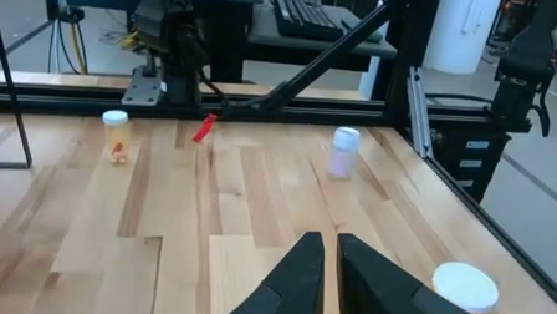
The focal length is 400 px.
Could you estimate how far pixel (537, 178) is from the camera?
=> Its depth is about 237.2 cm.
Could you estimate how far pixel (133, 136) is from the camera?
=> Its depth is about 56.5 cm.
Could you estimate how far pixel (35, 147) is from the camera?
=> Its depth is about 51.2 cm.
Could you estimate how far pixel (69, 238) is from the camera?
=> Its depth is about 37.4 cm.
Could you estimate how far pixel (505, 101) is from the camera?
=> Its depth is about 75.2 cm.
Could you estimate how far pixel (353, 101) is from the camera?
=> Its depth is about 72.5 cm.
